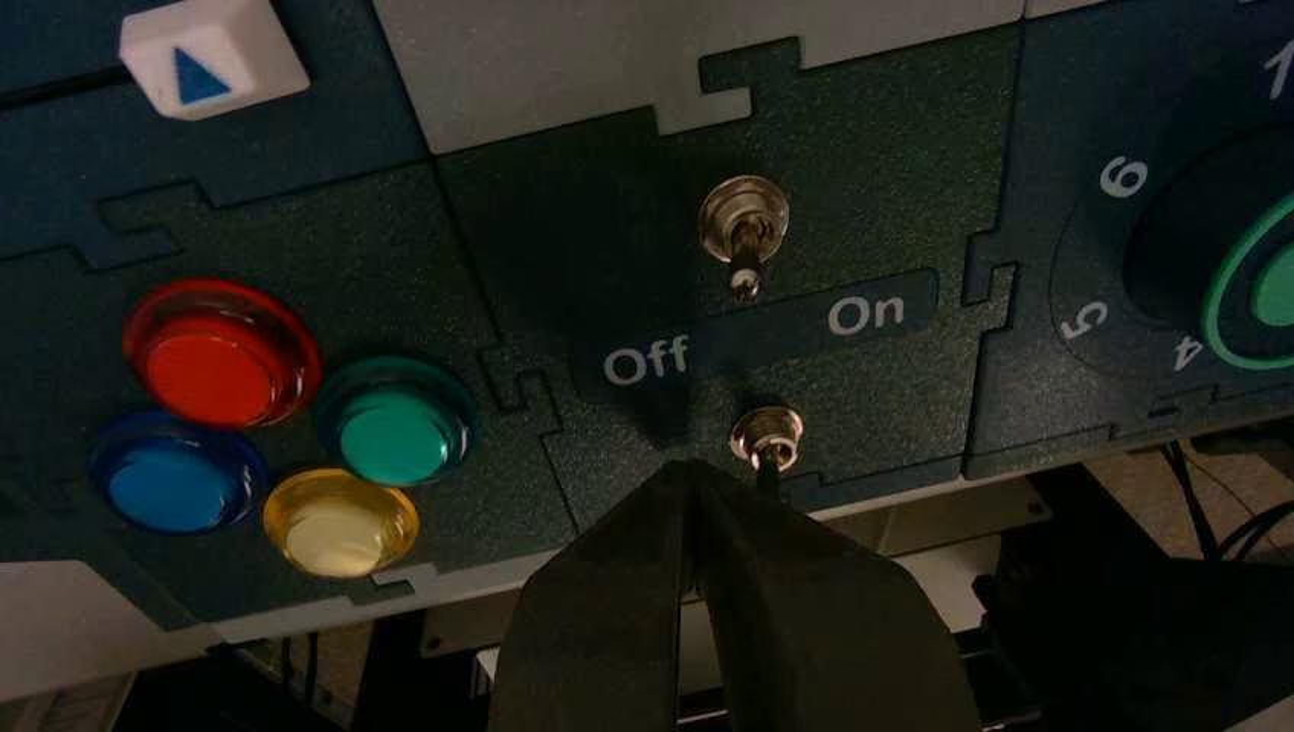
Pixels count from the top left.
Weighing the matching silver toggle @ (745, 221) against the strip @ (756, 334) for camera distance, the nearer is the matching silver toggle.
The real width of the matching silver toggle @ (745, 221) is roughly 1.6 cm.
From the look of it, the white cap @ (214, 58) is 8.7 cm from the camera.
The bottom switch @ (768, 436) appears at a camera distance of 14.7 cm.
Straight-line distance, the strip @ (756, 334) to the bottom switch @ (768, 436): 2.4 cm.
The white cap @ (214, 58) lies at a distance from the matching silver toggle @ (745, 221) of about 8.2 cm.
